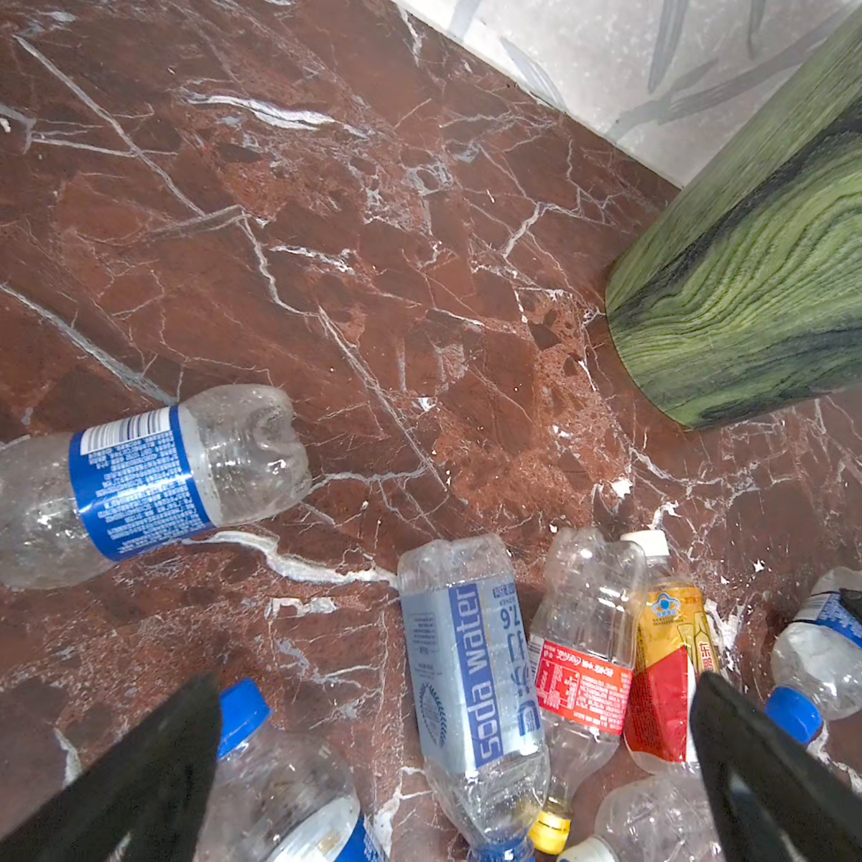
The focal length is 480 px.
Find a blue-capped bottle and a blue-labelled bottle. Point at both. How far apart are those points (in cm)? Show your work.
Blue-capped bottle: at (71, 501), depth ≈ 18.8 cm
Blue-labelled bottle: at (281, 800), depth ≈ 22.4 cm
Difference in the image plane ≈ 15.2 cm
Depth difference = 22.4 - 18.8 = 3.6 cm
Distance = √(difference in the image plane² + depth difference²) = √(15.2² + 3.6²) = 15.6 cm
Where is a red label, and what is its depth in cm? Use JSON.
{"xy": [583, 687], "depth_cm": 25.8}
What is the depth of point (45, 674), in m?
0.212
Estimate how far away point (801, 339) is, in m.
0.321
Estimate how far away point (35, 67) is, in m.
0.290
